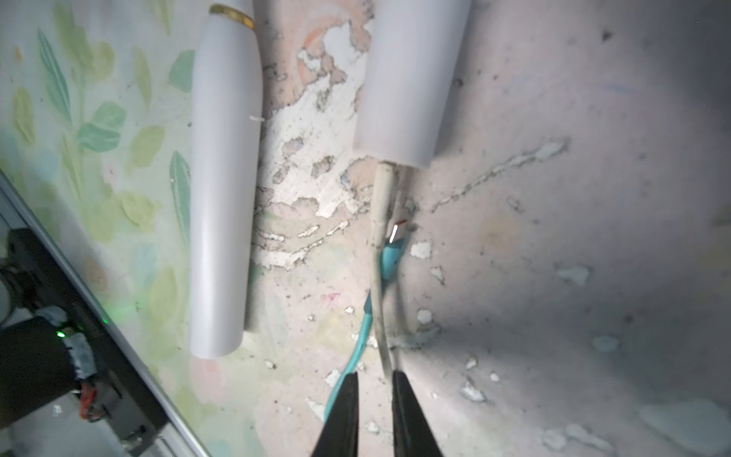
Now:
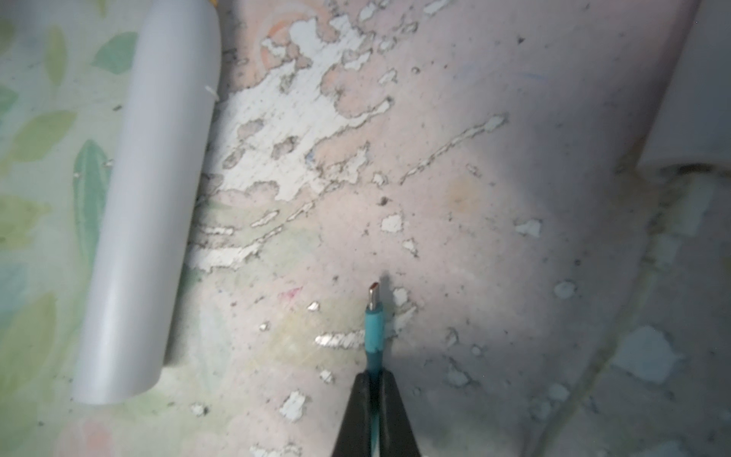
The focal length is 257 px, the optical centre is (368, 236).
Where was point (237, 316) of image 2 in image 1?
[291, 306]
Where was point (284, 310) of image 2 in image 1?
[326, 309]
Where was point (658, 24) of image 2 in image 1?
out of view
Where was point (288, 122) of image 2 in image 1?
[325, 142]
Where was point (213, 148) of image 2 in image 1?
[263, 164]
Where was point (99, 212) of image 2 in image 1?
[190, 211]
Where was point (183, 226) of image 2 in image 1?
[246, 235]
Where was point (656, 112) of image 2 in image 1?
out of view
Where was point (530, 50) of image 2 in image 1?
[618, 50]
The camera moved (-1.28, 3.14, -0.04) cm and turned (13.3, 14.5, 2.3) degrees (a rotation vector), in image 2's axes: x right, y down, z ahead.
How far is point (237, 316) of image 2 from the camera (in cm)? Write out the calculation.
In image 1: (291, 306)
Lens distortion: small
With the camera's turn undone = (291, 306) rotated by (-13.3, -14.5, -2.3) degrees = (204, 396)
Shift in y = 396 - 316 = 80 px
Pixels from centre = 396 - 236 = 160 px
Depth = (focal length * move down - pixels from centre * move ahead) / shift = (257 * 3.14 - 160 * (-0.04)) / 80 = (806.98 - (-6.4)) / 80 = 813.38 / 80 = 10.2 cm
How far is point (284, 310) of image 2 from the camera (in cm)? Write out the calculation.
In image 1: (326, 309)
Lens distortion: small
With the camera's turn undone = (326, 309) rotated by (-13.3, -14.5, -2.3) degrees = (251, 393)
Shift in y = 393 - 310 = 83 px
Pixels from centre = 393 - 236 = 157 px
Depth = (focal length * move down - pixels from centre * move ahead) / shift = (257 * 3.14 - 157 * (-0.04)) / 83 = (806.98 - (-6.28)) / 83 = 813.26 / 83 = 9.8 cm
